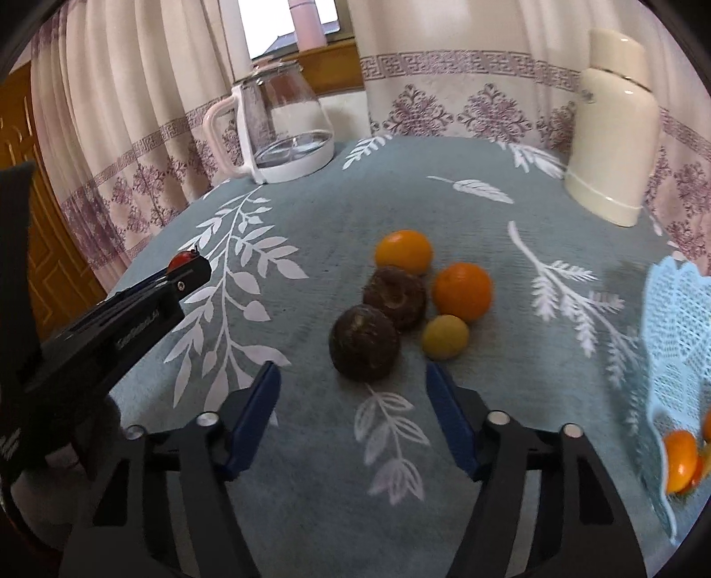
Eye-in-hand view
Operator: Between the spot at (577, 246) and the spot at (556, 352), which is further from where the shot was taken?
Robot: spot at (577, 246)
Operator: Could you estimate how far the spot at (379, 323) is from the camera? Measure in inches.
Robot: 5.8
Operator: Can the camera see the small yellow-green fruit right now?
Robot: yes
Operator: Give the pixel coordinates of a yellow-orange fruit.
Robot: (403, 250)
